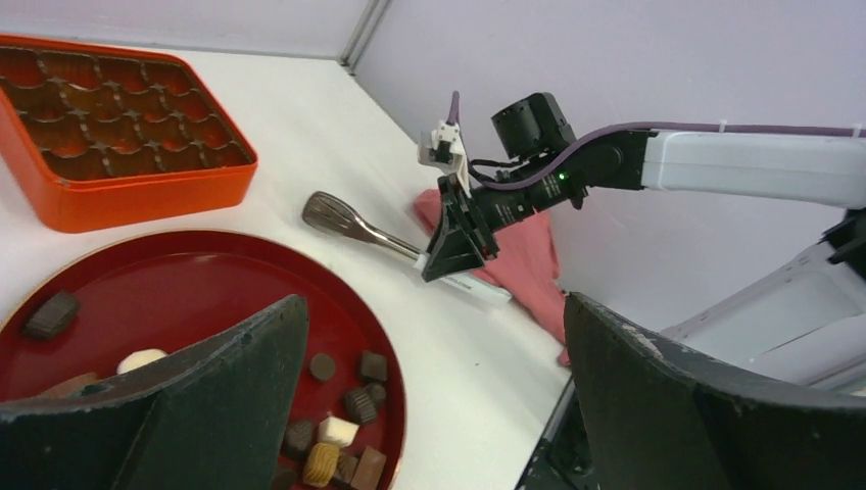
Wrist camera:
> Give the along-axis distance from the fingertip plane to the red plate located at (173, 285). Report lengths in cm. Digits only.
13.9
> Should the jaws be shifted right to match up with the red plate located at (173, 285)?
no
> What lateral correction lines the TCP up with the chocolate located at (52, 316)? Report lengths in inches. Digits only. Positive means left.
+10.4
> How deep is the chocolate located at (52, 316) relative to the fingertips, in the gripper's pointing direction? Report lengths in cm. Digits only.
7.5
